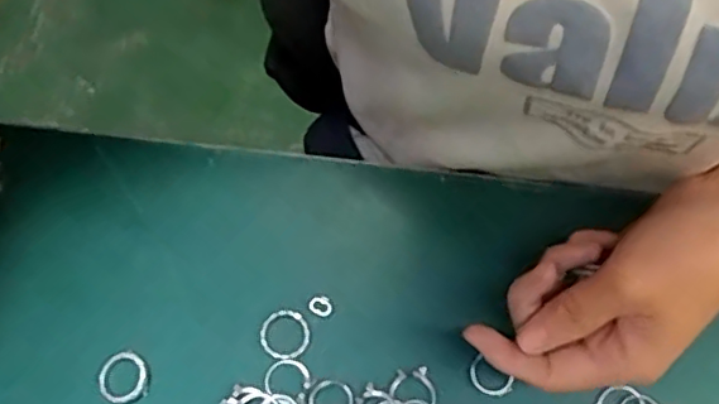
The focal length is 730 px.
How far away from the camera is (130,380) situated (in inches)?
14.04

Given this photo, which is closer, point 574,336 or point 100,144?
point 574,336

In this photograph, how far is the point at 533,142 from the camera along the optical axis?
0.318 meters

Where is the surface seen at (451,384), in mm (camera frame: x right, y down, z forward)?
(44, 87, 347)

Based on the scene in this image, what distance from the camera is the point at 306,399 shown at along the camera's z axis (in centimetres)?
34.8

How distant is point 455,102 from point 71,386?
227mm

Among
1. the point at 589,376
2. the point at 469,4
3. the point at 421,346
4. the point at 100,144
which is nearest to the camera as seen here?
the point at 469,4

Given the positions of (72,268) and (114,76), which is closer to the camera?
(72,268)

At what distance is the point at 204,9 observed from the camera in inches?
49.59

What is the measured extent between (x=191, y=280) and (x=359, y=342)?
0.090 meters

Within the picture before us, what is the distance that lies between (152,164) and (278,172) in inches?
2.63

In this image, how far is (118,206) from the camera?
0.382 meters

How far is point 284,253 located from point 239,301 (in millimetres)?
32

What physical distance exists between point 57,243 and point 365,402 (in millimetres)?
176

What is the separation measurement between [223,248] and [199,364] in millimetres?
58

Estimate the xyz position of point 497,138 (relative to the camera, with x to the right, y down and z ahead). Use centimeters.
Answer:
(6.2, -2.9, 32.8)

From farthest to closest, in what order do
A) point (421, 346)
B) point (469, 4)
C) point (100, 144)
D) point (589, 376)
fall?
1. point (100, 144)
2. point (421, 346)
3. point (589, 376)
4. point (469, 4)

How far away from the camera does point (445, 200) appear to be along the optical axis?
1.229 feet

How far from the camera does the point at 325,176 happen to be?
0.379 meters

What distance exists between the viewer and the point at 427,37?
10.00 inches

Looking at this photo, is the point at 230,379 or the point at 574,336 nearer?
the point at 574,336

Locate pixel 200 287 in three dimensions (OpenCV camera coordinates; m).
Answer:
(-0.079, 0.043, 0.370)

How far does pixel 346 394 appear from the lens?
34.8cm
